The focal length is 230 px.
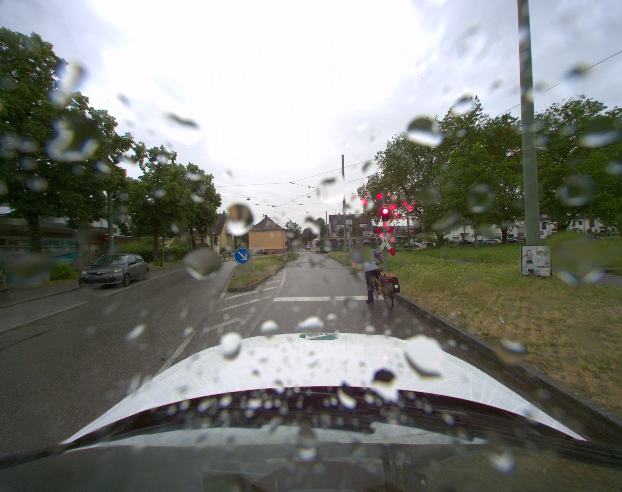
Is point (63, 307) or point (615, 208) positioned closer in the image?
point (63, 307)

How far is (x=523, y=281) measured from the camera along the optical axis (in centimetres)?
634

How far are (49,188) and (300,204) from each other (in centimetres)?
1725

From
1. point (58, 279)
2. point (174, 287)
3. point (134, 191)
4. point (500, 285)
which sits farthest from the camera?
point (134, 191)

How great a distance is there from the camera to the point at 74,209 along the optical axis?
1538 centimetres

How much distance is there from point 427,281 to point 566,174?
33.5 m

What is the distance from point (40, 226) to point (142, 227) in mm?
8238

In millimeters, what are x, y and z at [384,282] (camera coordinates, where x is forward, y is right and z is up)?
(5699, 1686, -914)

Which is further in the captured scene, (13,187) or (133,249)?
(133,249)

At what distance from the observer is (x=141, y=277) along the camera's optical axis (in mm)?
13016

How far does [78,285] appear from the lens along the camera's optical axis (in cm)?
1149

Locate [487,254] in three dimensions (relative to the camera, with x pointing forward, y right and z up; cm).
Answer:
(1453, 1073, -63)

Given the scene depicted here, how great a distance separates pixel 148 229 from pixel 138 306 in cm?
1803

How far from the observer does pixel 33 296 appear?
28.9 ft

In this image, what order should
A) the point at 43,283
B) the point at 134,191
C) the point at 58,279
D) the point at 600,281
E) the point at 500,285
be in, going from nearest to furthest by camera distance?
the point at 500,285
the point at 600,281
the point at 43,283
the point at 58,279
the point at 134,191

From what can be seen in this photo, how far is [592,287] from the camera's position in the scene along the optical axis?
5499mm

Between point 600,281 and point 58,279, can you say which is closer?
point 600,281

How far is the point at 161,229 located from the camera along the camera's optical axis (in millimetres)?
22125

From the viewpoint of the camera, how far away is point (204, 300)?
8.19 meters

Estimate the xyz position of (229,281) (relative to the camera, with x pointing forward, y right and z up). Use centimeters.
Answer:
(939, -346, -146)

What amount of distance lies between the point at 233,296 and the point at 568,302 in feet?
29.9

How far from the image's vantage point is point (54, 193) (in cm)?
1346

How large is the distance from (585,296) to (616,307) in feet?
3.06
